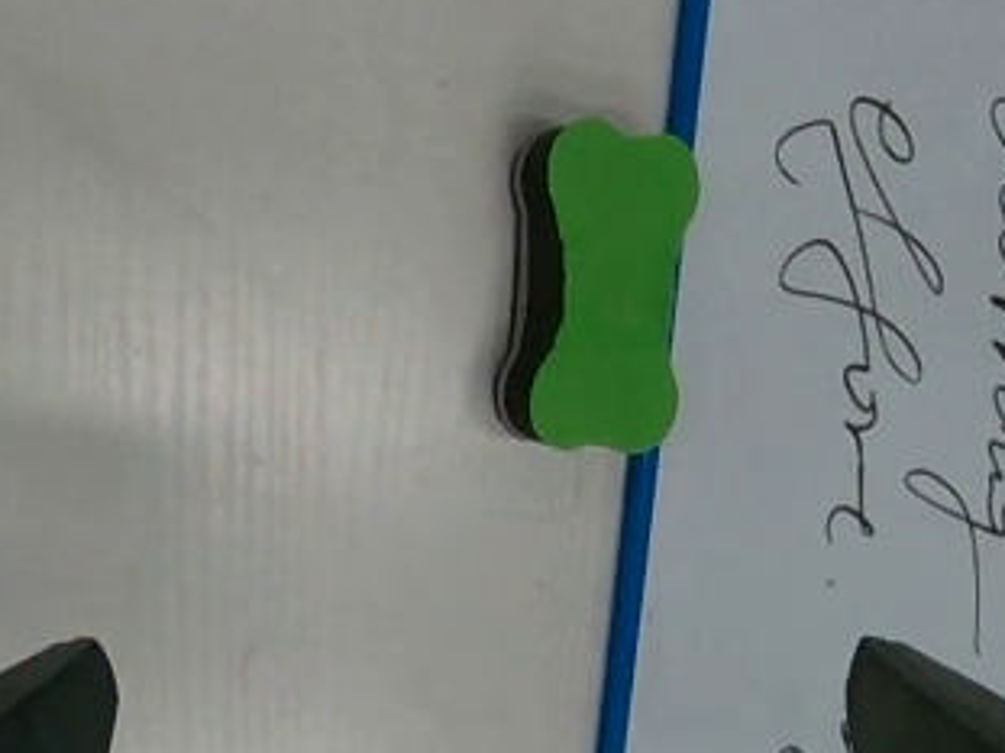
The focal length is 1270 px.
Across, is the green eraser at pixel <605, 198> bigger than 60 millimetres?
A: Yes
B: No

B

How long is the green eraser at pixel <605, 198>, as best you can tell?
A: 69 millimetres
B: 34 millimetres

A

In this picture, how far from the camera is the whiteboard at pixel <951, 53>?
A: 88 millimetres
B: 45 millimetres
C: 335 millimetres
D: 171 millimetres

C

